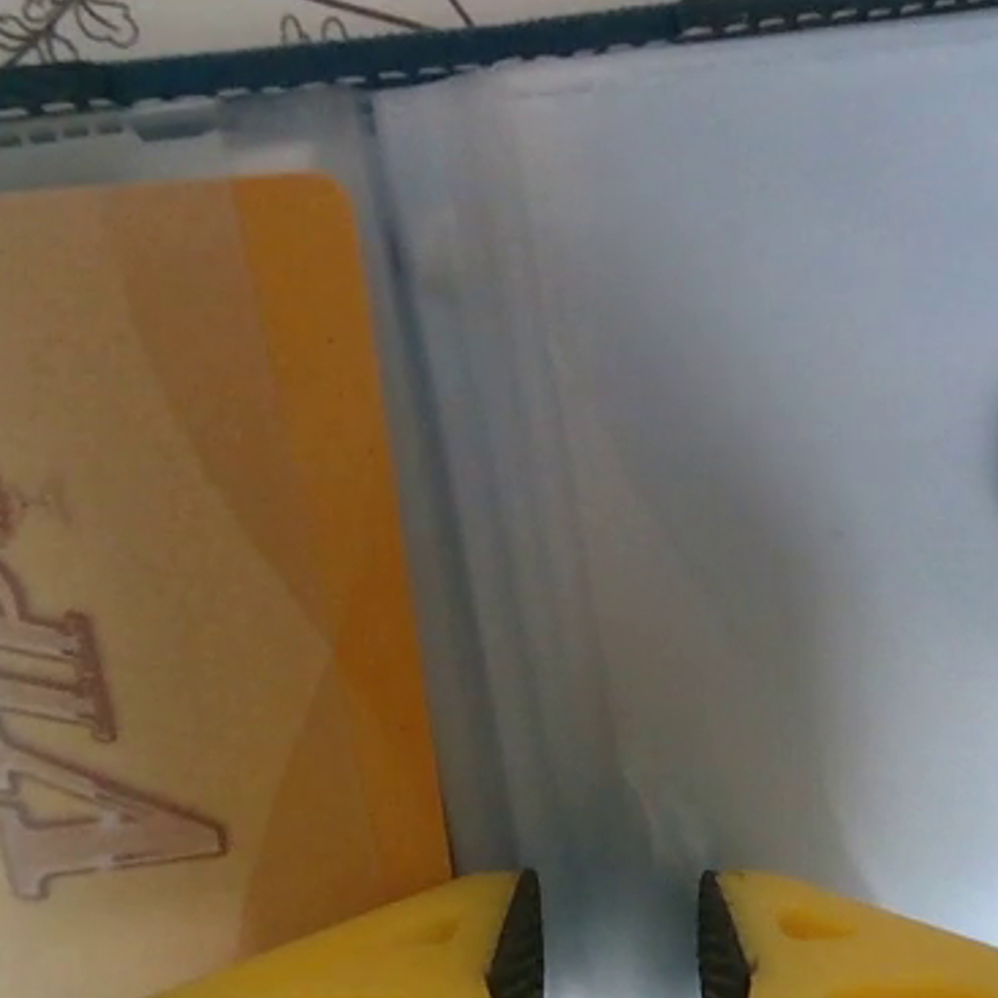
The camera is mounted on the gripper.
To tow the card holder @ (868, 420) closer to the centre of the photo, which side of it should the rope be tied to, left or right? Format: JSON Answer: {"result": "left"}
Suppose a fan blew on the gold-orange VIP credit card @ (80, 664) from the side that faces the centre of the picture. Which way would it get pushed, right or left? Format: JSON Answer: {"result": "left"}
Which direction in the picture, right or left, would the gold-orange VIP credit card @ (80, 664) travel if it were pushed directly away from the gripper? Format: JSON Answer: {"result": "left"}
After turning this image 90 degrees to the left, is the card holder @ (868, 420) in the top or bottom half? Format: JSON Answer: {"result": "top"}
